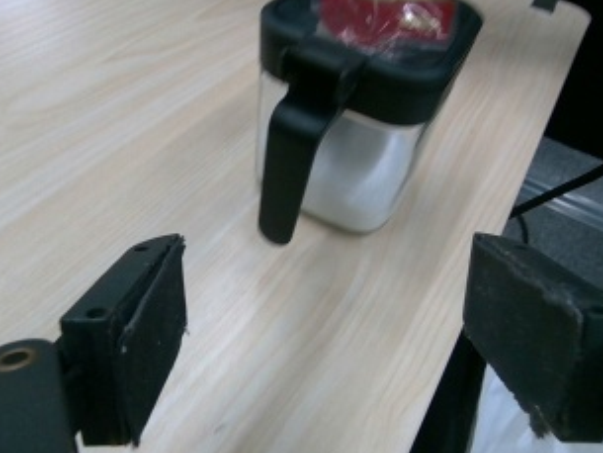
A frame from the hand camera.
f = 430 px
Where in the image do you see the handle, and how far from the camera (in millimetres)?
(293,141), 144 mm
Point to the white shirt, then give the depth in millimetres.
no white shirt in view
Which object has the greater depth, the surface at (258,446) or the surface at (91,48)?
the surface at (91,48)
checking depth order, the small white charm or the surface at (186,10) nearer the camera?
not in the image
